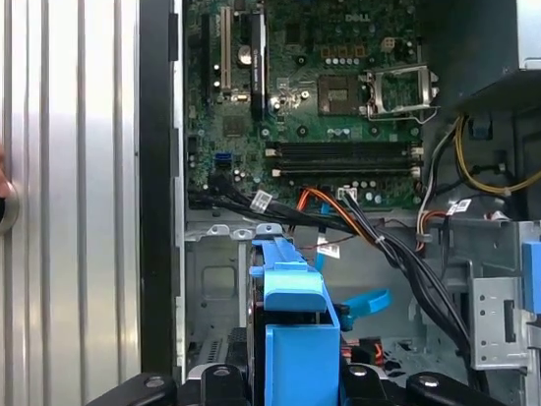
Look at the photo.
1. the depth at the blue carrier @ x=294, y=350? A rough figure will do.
11 centimeters
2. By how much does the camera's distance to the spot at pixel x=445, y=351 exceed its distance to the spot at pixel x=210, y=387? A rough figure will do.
27 centimeters
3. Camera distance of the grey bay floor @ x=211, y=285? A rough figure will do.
41 centimeters
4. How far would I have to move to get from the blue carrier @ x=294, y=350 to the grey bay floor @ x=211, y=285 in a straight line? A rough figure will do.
31 centimeters
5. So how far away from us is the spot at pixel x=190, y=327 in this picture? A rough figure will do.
41 centimeters
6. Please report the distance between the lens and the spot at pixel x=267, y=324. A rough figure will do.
12 centimeters
